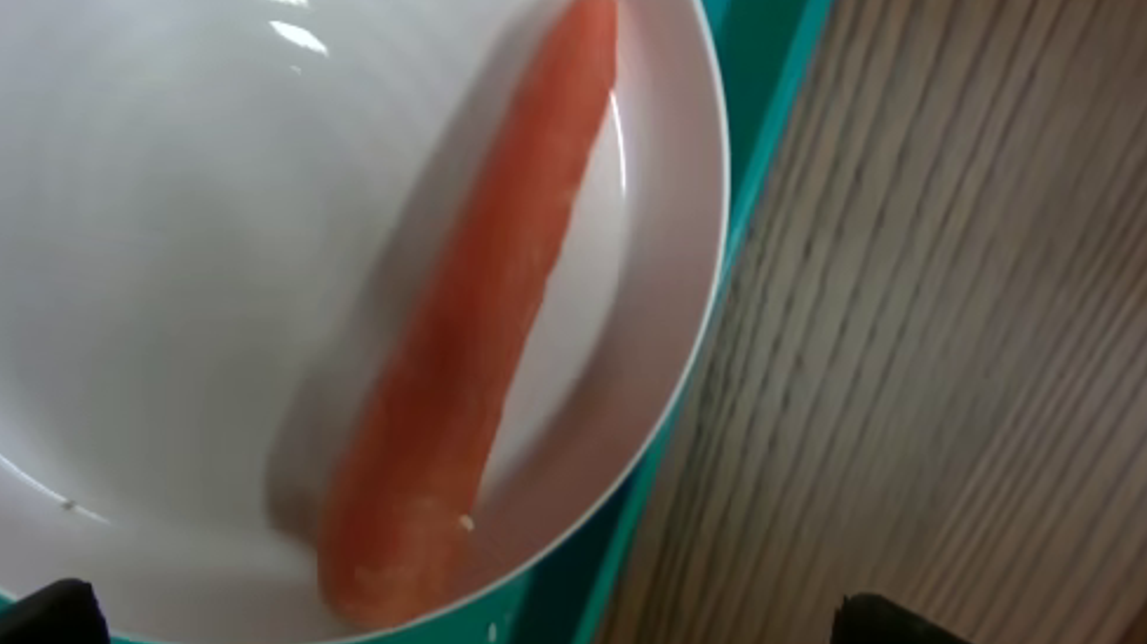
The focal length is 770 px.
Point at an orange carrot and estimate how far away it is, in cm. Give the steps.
Position in the image: (407, 478)
Edges: (361, 623), (567, 5)
Span in the image = sqrt((567 - 361)**2 + (623 - 5)**2) = 651 px
Real span ~ 12.9 cm
Depth = focal length * real span / span in the image = 770 * 12.9 / 651 = 15.3 cm
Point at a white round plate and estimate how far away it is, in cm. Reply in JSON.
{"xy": [99, 142], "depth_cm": 15.1}
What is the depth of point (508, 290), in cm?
15.5
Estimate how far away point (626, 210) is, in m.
0.163
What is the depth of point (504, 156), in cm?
15.1
